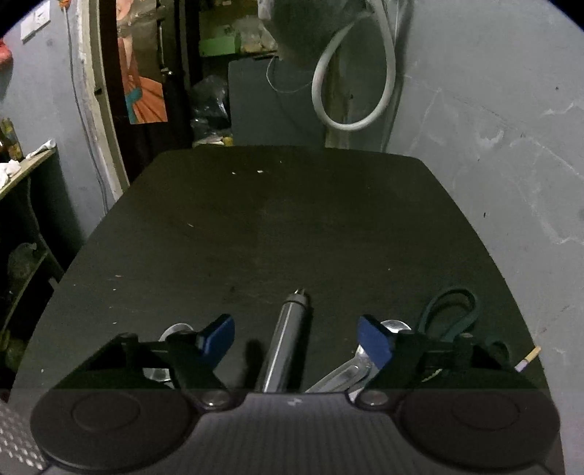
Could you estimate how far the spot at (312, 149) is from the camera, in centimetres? 43.6 cm.
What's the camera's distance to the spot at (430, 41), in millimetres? 326 mm.
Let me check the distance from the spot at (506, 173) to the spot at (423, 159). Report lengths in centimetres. 23.0 cm.
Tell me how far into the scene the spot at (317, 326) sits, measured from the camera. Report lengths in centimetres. 19.6 cm.
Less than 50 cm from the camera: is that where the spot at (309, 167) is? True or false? True.
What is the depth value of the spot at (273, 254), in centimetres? 25.0 cm.
